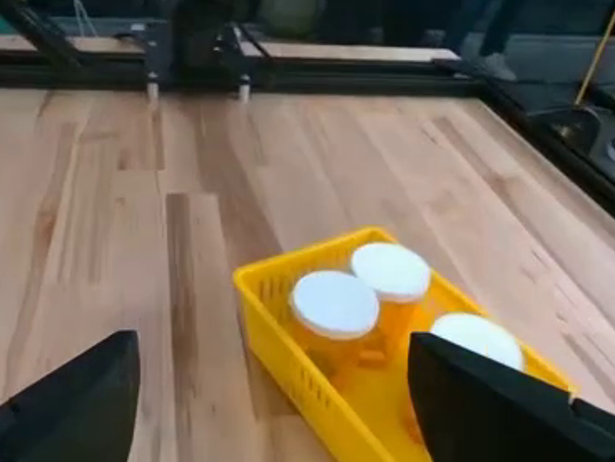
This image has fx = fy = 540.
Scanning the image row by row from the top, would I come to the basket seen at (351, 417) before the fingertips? No.
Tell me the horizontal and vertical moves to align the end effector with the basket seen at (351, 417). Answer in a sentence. Shift it 4.4 cm to the right and 9.5 cm down.
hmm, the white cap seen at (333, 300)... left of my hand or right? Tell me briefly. Right.
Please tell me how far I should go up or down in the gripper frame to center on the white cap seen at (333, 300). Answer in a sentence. The gripper's vertical error to the white cap seen at (333, 300), expressed in its own frame, is 6.2 cm down.
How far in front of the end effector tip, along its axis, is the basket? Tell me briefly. 10.7 cm or so.
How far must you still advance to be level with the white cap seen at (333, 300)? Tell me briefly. The white cap seen at (333, 300): 16.0 cm.
